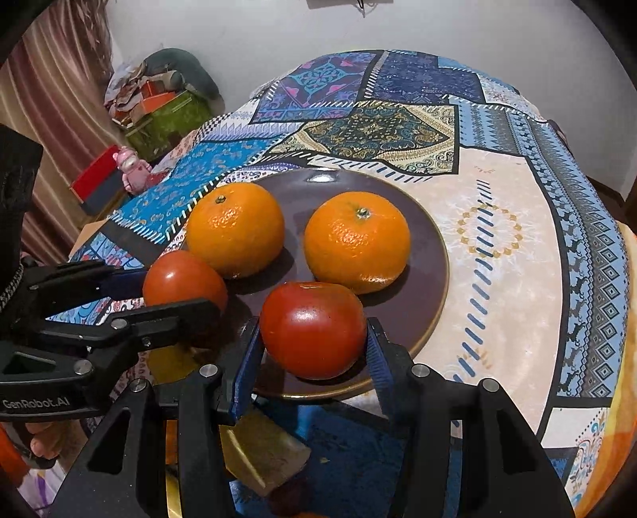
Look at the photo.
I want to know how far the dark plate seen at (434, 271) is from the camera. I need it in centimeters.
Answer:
14.0
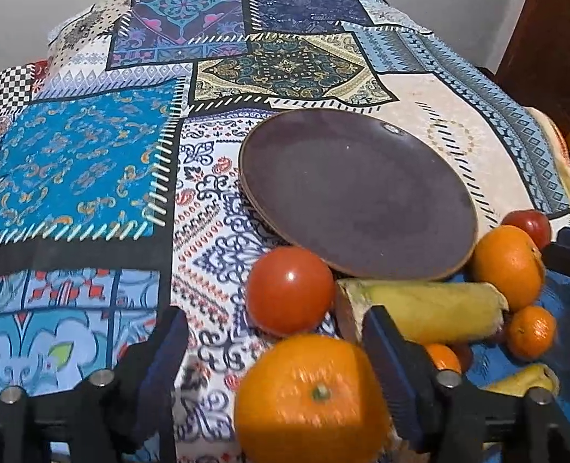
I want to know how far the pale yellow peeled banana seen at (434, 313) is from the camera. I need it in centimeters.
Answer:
16.3
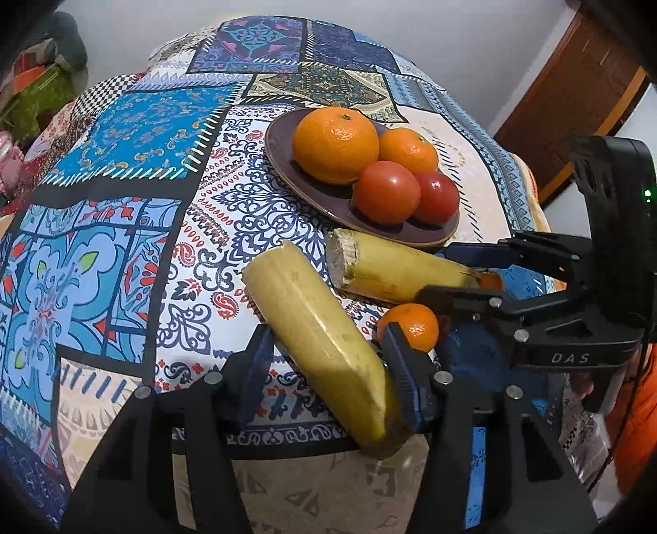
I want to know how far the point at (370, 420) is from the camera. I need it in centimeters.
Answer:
8.8
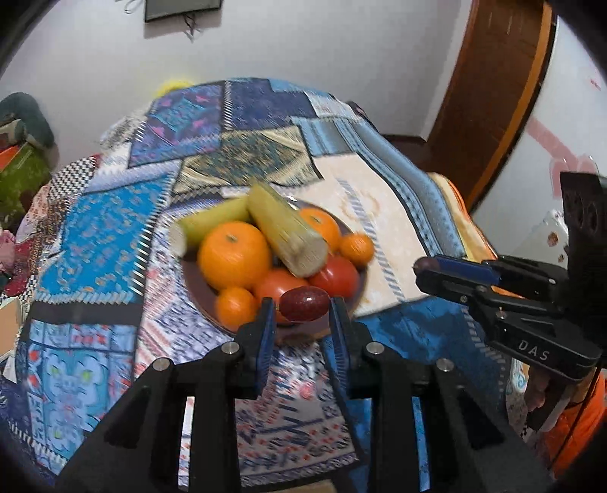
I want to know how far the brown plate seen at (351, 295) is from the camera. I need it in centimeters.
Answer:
20.4
